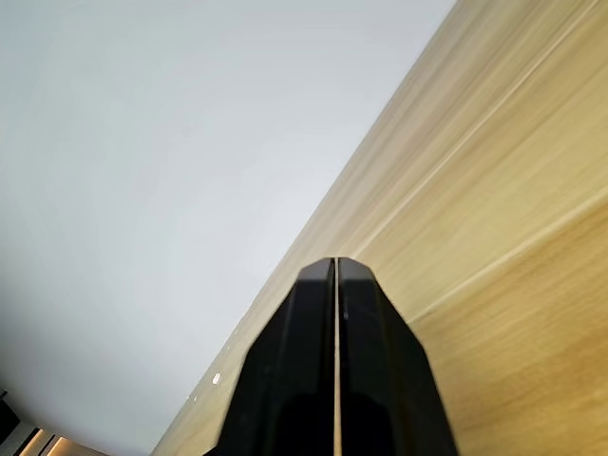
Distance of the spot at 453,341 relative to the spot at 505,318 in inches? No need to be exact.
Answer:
approx. 1 in
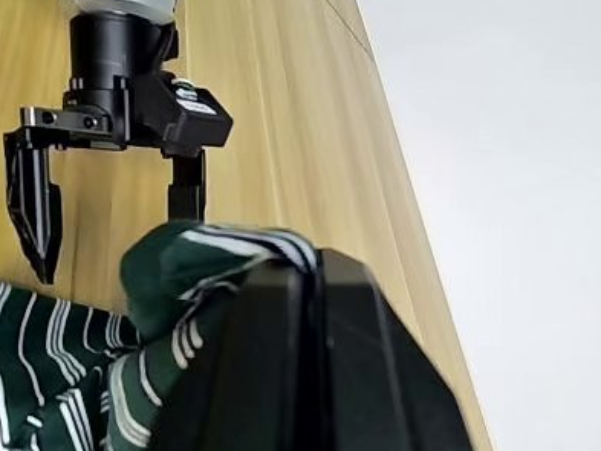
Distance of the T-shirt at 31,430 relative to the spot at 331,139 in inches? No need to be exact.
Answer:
approx. 19 in
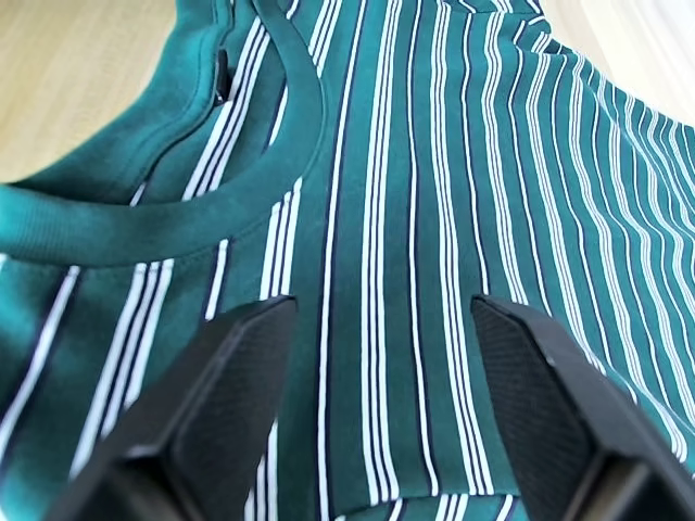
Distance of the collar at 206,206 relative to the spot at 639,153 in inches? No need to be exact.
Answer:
approx. 13 in
